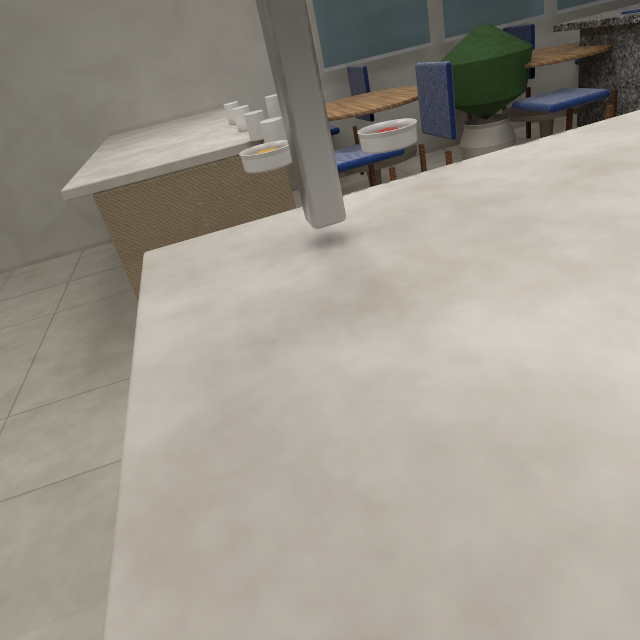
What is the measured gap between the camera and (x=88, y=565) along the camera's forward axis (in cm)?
152.9

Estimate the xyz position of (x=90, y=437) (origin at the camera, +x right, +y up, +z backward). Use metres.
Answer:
(-0.945, -0.484, -2.093)

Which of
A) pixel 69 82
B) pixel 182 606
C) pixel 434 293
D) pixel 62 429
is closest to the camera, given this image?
pixel 182 606

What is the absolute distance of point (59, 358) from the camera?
2.79 metres

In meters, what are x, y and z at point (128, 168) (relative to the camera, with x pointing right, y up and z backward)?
(-0.909, 0.719, -2.415)

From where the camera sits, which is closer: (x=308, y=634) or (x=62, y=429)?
(x=308, y=634)

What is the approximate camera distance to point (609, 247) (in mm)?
631

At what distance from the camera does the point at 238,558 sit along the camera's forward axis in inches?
13.82

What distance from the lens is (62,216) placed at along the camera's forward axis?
14.624 feet

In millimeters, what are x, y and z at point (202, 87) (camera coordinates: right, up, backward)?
(-1000, 1979, -4329)

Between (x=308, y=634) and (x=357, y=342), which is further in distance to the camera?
(x=357, y=342)

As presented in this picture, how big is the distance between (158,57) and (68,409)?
3.15 meters

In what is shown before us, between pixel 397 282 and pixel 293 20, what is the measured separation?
14.98 inches

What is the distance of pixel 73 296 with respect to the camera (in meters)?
3.61

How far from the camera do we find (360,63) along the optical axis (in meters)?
4.44

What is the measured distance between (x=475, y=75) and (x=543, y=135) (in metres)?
0.98

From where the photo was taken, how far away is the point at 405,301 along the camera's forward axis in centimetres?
61.9

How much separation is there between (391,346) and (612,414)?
0.21 meters

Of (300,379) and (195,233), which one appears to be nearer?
(300,379)

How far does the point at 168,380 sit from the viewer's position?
57.4cm

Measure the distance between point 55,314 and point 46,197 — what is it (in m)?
1.53

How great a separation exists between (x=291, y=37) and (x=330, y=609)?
68.2 centimetres

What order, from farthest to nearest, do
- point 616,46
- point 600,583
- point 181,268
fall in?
point 616,46, point 181,268, point 600,583
